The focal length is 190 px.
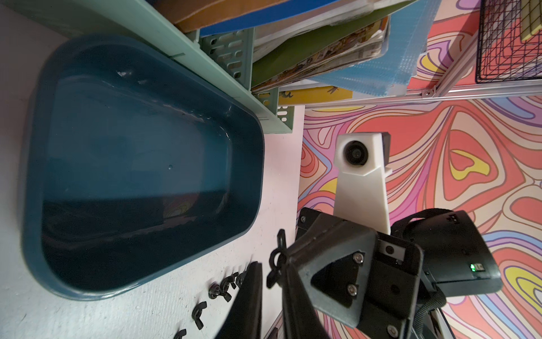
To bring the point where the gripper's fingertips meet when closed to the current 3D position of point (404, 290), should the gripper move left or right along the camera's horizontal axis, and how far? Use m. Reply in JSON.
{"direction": "right", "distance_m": 0.096}

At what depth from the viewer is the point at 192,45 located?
0.140 m

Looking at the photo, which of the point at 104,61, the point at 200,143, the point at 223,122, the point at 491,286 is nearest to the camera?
the point at 104,61

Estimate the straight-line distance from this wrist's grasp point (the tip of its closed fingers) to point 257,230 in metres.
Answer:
0.358

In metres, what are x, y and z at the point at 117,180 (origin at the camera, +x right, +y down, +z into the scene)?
(-0.143, 0.012, 0.176)

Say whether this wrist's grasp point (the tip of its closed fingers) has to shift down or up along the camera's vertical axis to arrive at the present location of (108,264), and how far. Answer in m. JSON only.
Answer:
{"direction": "down", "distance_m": 0.021}

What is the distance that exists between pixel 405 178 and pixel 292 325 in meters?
0.751

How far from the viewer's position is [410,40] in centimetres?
17.5

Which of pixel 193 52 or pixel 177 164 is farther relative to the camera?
pixel 177 164

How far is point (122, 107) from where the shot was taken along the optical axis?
6.94 inches

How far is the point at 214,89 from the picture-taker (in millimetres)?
193

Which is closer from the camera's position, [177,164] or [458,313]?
[177,164]

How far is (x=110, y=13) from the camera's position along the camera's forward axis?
0.115 meters

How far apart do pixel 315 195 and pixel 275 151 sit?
1.141ft

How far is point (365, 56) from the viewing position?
18.0 cm

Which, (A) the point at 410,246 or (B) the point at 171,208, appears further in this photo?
(B) the point at 171,208

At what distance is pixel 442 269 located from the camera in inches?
7.19

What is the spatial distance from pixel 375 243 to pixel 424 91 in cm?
71.4

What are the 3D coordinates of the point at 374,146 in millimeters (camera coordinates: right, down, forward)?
(82, -15, 151)

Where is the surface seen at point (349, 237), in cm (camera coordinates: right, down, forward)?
(5.5, 4.7, 13.5)

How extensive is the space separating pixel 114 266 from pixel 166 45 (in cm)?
16.4

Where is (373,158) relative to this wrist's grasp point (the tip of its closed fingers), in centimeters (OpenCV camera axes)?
(8.2, -5.7, 5.8)

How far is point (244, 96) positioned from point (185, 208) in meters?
0.153

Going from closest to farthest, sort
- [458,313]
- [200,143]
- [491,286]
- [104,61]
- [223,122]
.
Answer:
1. [104,61]
2. [491,286]
3. [200,143]
4. [223,122]
5. [458,313]

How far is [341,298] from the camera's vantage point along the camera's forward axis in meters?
0.138

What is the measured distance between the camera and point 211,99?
211 mm

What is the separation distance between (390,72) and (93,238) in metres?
0.303
